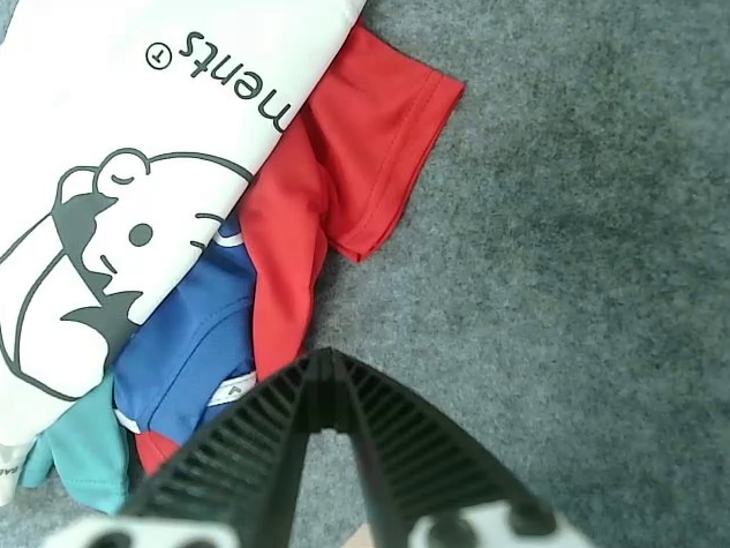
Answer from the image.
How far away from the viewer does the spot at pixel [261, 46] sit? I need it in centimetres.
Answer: 23.3 cm
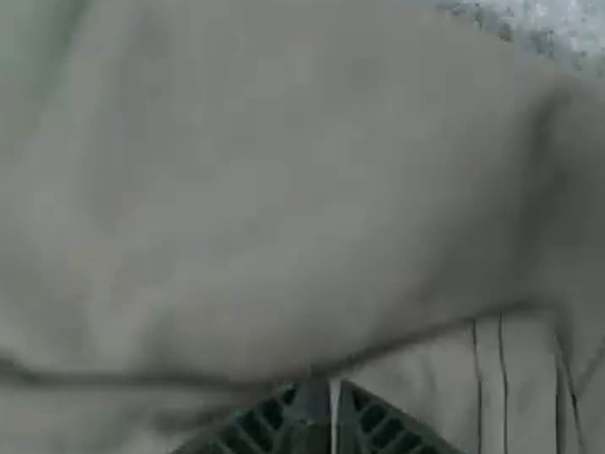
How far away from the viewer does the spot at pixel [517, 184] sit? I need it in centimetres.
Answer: 17.1 cm
